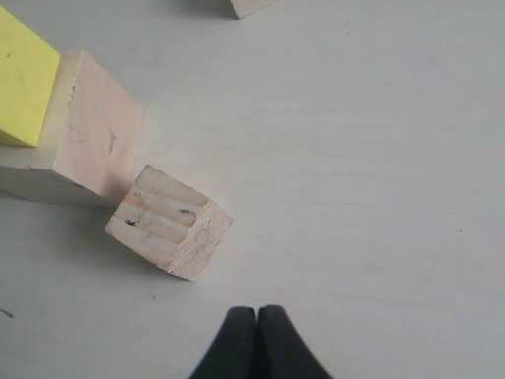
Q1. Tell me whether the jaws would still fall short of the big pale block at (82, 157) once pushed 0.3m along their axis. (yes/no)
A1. no

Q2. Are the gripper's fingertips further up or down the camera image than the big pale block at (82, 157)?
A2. down

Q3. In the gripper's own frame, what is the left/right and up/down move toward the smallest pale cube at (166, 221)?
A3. left: 5.0cm / down: 3.4cm

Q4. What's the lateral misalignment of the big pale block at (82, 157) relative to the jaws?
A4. left: 10.4cm

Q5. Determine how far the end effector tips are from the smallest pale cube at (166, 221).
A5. 17.6cm

